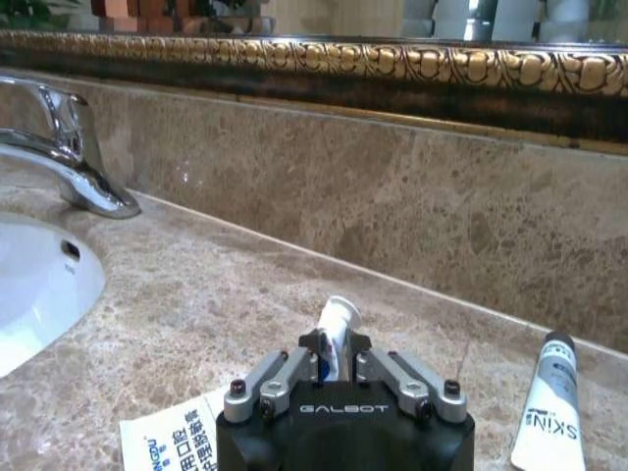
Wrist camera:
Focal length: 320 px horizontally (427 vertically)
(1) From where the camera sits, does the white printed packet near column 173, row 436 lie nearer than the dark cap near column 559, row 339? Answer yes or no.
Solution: yes
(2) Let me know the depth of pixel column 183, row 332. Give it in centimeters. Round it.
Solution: about 26 cm
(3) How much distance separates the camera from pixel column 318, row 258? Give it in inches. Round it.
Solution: about 15 in
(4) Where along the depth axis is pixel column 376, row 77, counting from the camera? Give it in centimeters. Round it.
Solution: about 31 cm
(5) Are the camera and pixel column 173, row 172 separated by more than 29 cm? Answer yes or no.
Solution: yes
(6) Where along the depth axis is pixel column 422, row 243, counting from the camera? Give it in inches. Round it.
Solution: about 13 in
